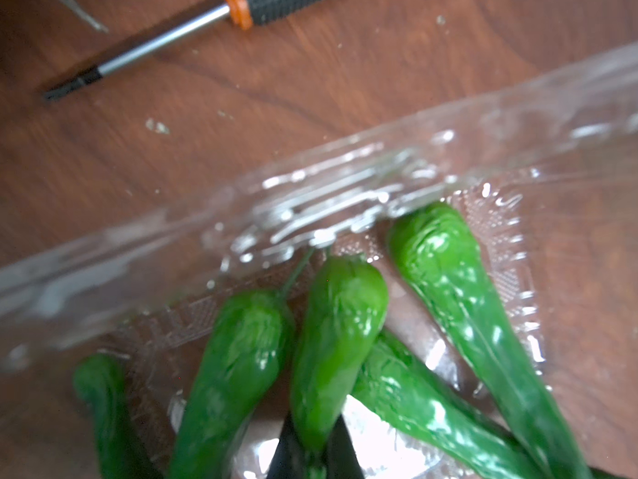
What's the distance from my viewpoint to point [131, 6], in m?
0.080 m

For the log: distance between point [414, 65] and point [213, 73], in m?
0.059 m

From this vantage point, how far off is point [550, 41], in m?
0.100 m

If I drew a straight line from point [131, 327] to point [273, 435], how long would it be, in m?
0.055 m

